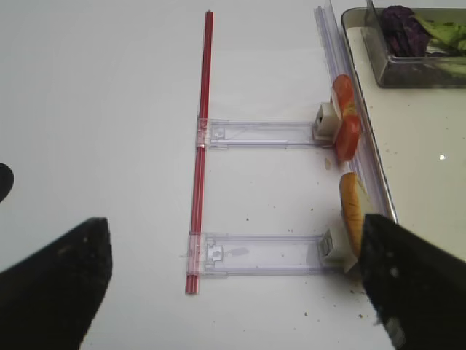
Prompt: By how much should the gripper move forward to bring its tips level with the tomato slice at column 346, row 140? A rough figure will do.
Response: 9 in

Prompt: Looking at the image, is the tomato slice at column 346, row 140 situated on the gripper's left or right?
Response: Right

